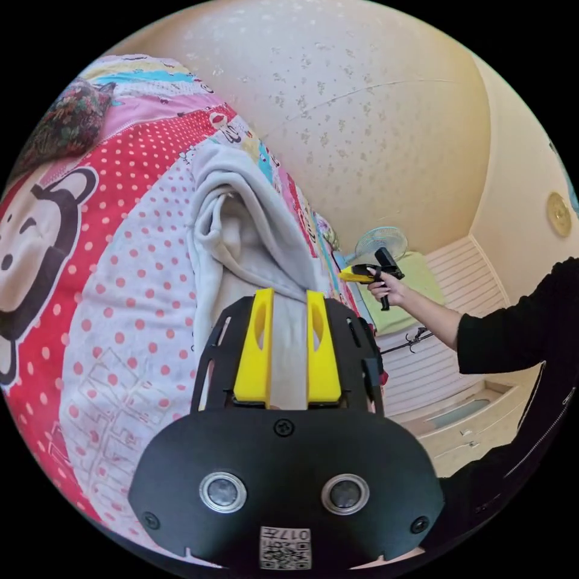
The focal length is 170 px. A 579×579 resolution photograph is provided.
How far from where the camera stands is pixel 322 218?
148.5 centimetres

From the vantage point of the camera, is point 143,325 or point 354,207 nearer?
point 143,325

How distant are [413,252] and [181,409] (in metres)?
3.181

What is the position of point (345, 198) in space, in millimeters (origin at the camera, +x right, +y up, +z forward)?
(526, 938, 1440)

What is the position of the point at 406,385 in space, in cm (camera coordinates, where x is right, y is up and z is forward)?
(196.2, -151.9, 226.3)

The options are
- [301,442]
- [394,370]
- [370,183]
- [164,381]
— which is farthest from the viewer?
[394,370]

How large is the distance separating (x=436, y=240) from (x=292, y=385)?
329.2 cm

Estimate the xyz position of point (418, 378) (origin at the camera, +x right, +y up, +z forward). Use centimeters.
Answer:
(213.3, -139.1, 218.6)

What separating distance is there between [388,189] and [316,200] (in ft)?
2.539

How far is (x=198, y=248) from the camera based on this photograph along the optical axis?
195 mm

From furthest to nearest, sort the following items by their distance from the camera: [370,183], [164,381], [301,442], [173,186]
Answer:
[370,183]
[173,186]
[164,381]
[301,442]

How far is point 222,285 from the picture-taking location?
0.212 m

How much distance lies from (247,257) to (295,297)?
0.167m

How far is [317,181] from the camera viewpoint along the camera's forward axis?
126.9 cm

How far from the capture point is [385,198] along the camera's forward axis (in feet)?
4.819

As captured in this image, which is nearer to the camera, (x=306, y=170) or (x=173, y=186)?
(x=173, y=186)

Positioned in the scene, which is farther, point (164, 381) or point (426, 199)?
point (426, 199)

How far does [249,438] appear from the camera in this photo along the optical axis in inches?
1.65

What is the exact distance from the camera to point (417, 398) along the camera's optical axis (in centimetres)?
207.5

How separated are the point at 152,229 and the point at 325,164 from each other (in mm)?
1467

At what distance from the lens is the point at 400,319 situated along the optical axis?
2.166 metres

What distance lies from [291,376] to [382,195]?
1.899 m

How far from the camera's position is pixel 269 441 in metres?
0.042
